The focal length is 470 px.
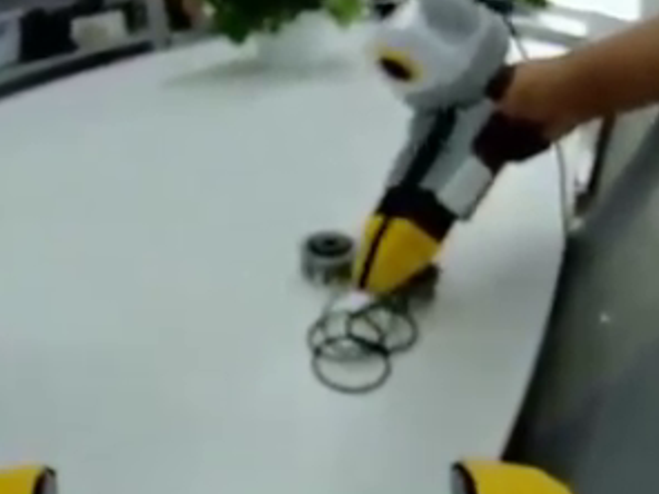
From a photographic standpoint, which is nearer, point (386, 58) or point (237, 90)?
point (386, 58)

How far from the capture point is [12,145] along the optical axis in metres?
0.61

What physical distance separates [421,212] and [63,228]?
1.045ft

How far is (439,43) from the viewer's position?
9.85 inches

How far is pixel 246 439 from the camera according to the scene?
0.710 feet

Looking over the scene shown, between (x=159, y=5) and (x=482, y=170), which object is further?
(x=159, y=5)

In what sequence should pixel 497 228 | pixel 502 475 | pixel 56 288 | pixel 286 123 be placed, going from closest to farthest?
pixel 502 475 < pixel 56 288 < pixel 497 228 < pixel 286 123

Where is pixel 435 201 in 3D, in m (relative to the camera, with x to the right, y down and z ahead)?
(0.061, -0.026, 0.266)

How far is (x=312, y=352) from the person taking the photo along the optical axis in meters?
0.27

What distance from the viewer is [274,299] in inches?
12.25

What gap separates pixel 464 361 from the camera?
0.27 m

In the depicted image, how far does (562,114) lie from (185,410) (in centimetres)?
29.4

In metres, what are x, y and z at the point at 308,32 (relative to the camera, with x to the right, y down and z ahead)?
(-0.030, -0.441, 0.905)

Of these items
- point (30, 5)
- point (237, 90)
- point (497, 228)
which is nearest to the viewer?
point (497, 228)

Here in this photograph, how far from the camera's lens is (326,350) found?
27.2 cm

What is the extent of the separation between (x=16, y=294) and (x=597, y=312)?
1.434 ft

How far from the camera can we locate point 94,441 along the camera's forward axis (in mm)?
204

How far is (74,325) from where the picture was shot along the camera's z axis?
277mm

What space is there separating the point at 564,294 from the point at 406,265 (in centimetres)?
18.4

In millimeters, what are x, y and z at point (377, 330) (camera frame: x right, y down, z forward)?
(30, 51, 286)

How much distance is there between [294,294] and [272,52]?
0.76m

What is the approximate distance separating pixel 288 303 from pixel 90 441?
0.15 m

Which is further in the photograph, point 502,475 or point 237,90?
point 237,90
